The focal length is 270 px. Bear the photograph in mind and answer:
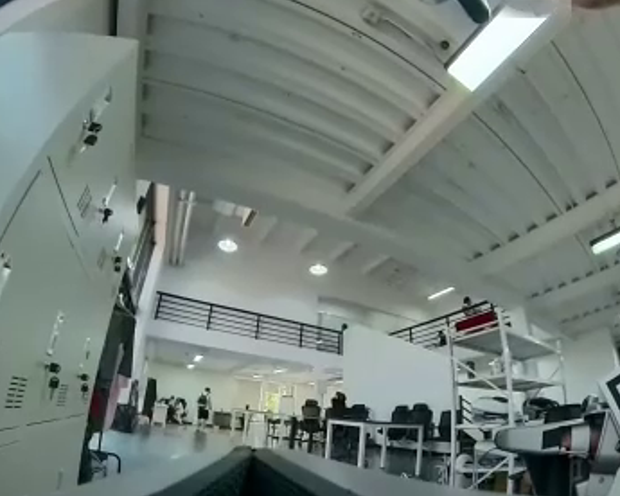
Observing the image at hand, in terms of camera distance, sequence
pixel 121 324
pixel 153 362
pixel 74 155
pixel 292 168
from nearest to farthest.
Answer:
1. pixel 74 155
2. pixel 121 324
3. pixel 292 168
4. pixel 153 362

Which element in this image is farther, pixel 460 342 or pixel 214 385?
pixel 214 385

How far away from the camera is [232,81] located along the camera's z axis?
5.396 feet

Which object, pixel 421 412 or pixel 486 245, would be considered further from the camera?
pixel 421 412

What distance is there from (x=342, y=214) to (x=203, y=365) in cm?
503.9

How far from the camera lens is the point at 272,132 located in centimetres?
198.8

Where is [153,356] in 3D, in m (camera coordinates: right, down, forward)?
(-3.508, 2.383, 5.061)

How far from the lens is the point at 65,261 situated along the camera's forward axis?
1.482 feet

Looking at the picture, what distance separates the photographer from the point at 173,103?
1.701 metres

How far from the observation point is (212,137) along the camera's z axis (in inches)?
77.80

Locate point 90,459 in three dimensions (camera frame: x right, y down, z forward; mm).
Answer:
(-1271, 1219, 931)

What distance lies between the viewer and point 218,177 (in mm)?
2013

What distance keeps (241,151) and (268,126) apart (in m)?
0.307

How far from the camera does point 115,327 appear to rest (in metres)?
1.485

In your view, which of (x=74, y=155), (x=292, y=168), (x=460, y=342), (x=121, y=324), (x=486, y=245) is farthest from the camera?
(x=486, y=245)

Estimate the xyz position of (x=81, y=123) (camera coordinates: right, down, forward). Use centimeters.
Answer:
(-41.8, -27.4, 40.7)

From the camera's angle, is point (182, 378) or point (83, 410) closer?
point (83, 410)

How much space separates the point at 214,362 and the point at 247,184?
16.361 feet

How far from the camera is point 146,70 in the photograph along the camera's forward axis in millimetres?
1475

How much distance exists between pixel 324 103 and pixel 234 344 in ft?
15.734

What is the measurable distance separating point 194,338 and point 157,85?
185.48 inches

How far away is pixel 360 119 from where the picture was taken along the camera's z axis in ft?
6.285

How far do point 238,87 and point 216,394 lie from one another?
6.023m
